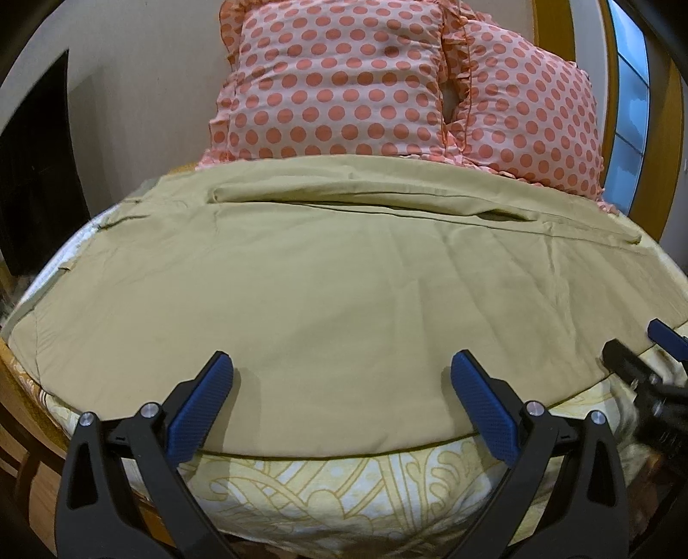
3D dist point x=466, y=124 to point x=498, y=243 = 388 millimeters.
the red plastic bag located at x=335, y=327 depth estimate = Not in view.
